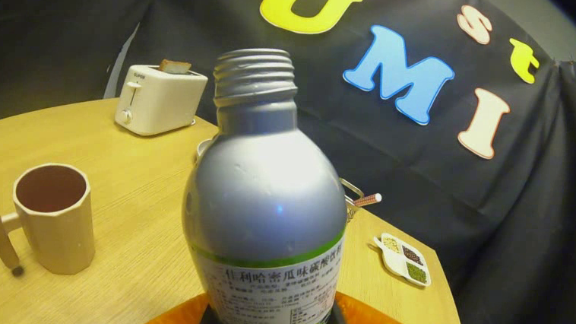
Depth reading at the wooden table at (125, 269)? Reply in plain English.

In this image, the depth of the wooden table at (125, 269) is roughly 8.6 inches.

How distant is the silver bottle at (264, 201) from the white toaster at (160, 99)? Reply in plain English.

Taking depth into account, the white toaster at (160, 99) and the silver bottle at (264, 201) are 20.4 inches apart.

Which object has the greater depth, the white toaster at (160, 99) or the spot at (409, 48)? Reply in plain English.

Comparing how far the white toaster at (160, 99) and the spot at (409, 48) are from the camera, the farther is the spot at (409, 48).

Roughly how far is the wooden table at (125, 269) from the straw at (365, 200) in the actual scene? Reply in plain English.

A string stretched from the wooden table at (125, 269) to the straw at (365, 200) would measure 14.1 inches.

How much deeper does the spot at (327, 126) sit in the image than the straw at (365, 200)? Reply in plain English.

With the straw at (365, 200) set to zero depth, the spot at (327, 126) sits at 14.2 inches.

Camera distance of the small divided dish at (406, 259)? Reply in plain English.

From the viewpoint of this photo, the small divided dish at (406, 259) is 17.6 inches away.

